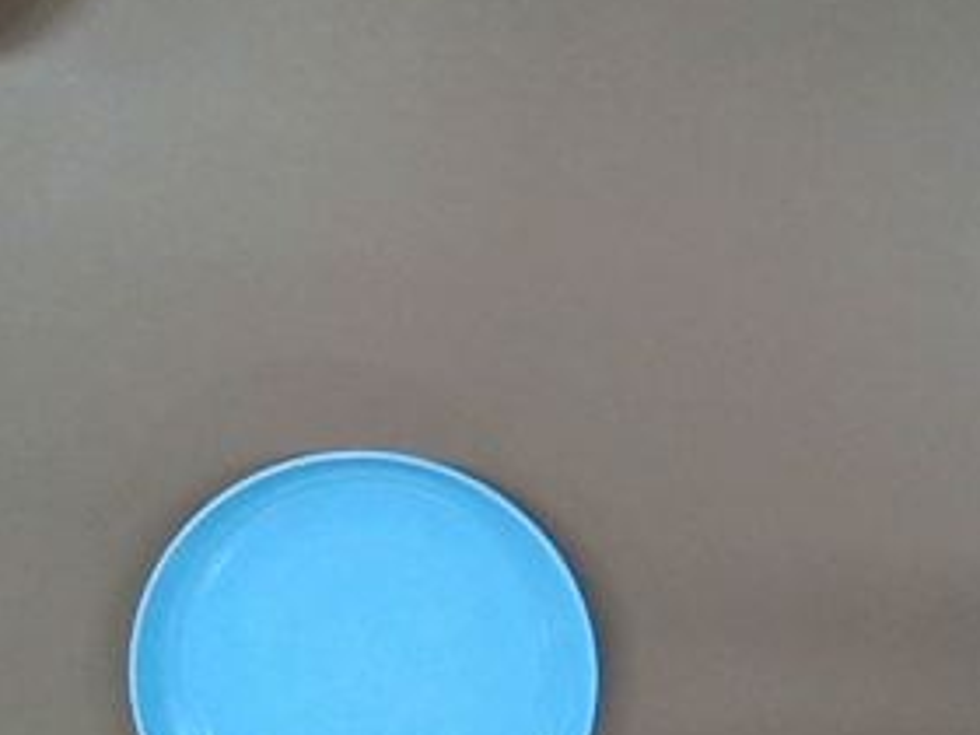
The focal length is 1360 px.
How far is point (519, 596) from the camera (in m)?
0.592
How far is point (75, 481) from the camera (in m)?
0.582
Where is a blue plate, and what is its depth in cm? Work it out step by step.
Location: (365, 638)
Endpoints: (131, 675), (596, 675)
Size in pixels = 596 - 131 = 465 px
True size ~ 20.0 cm
Depth = focal length * true size / size in pixels = 1360 * 20.0 / 465 = 58.5 cm
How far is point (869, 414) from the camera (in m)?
0.587
